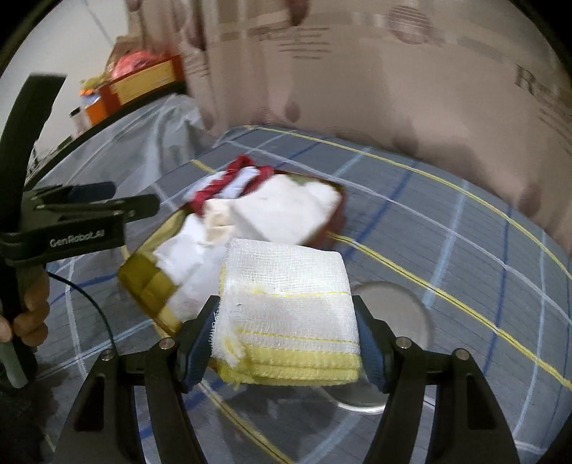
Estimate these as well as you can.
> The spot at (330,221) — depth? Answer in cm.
It's 21.6 cm away.
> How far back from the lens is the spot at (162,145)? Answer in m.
It's about 0.706 m away.
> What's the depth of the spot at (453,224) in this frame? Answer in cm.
About 25.0 cm from the camera.
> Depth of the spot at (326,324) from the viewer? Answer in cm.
Estimated at 9.3 cm.
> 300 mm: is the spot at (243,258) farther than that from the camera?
No
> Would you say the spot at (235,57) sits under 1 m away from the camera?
Yes
